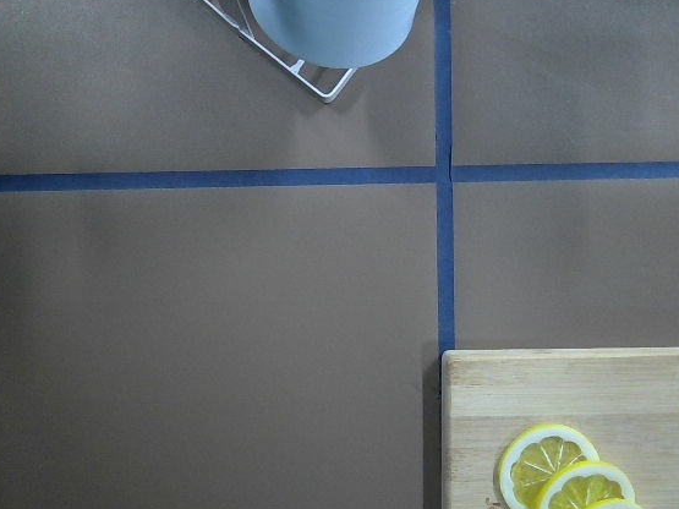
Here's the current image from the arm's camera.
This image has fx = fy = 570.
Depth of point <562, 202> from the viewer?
34 centimetres or so.
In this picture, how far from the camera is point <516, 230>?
34 centimetres from the camera.
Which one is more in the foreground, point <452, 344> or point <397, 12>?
Point <397, 12> is closer.
